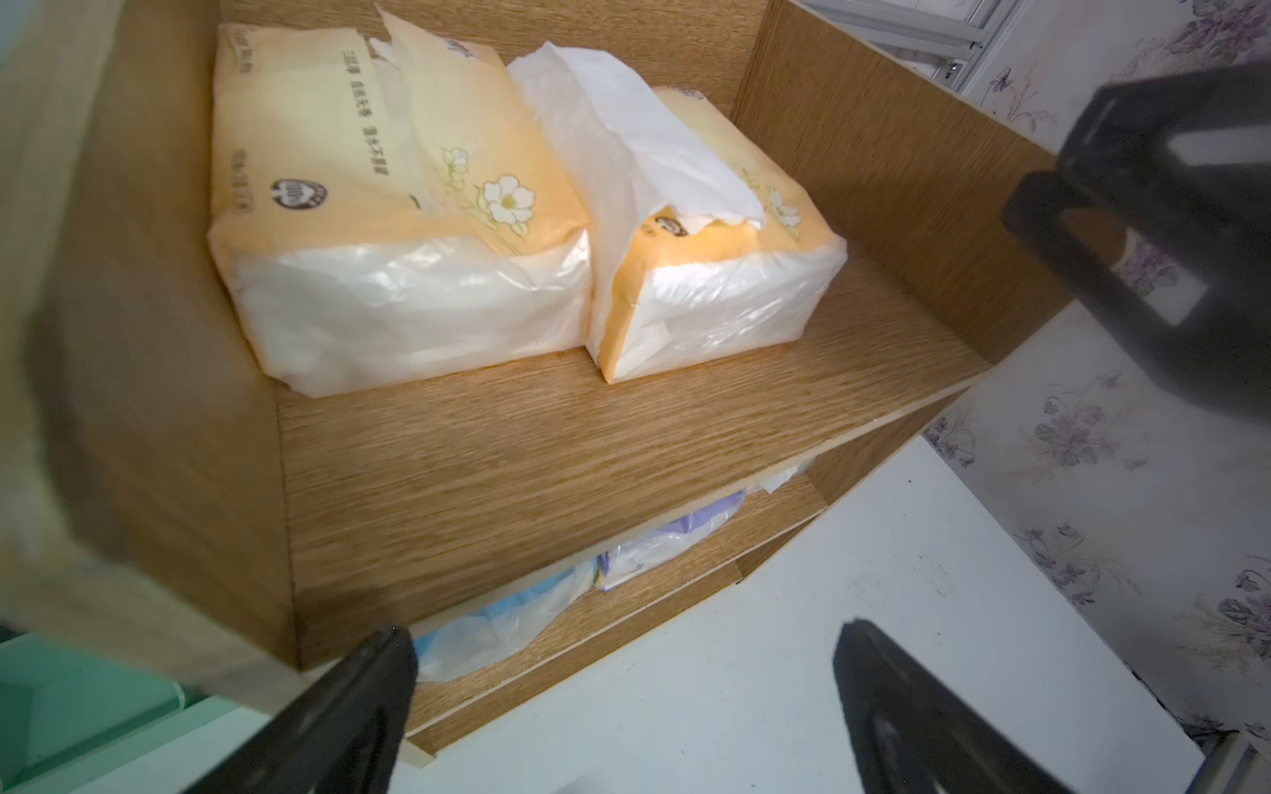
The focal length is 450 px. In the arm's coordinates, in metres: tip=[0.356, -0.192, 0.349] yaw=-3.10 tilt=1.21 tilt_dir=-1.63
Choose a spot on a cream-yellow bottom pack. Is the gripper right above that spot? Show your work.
Cream-yellow bottom pack: at (404, 263)
Spot straight below the gripper: (521, 766)
Error right in the image ~ -0.065 m
Error up in the image ~ 0.072 m
Image right, in the arm's axes = (cos(yaw), sin(yaw)) = (cos(-3.10), sin(-3.10)) = (-0.999, -0.042)
Image up, in the arm's axes = (-sin(yaw), cos(yaw)) = (0.042, -0.999)
Move = error right * image right + error up * image up = -0.065 * (-0.999, -0.042) + 0.072 * (0.042, -0.999) = (0.068, -0.069) m
New position = tip + move = (0.356, -0.192) + (0.068, -0.069) = (0.424, -0.261) m
Distance to move = sqrt(0.068**2 + (-0.069)**2) = 0.097 m
Lined up (within 0.02 m)? 0.097 >= 0.02, so no
